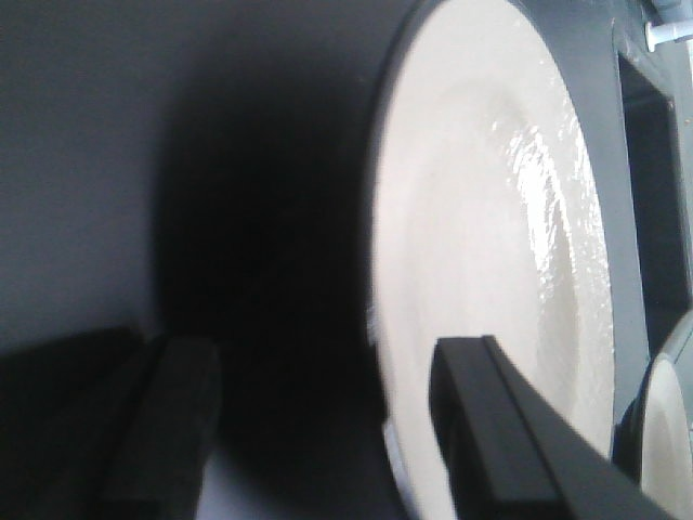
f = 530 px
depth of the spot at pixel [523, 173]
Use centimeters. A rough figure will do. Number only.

24

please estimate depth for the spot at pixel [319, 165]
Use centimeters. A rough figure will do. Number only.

17

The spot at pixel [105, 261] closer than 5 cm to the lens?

nope

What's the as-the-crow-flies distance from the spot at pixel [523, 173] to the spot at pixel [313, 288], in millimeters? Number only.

133

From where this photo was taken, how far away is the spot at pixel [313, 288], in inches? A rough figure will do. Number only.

6

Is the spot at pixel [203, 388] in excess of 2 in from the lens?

yep

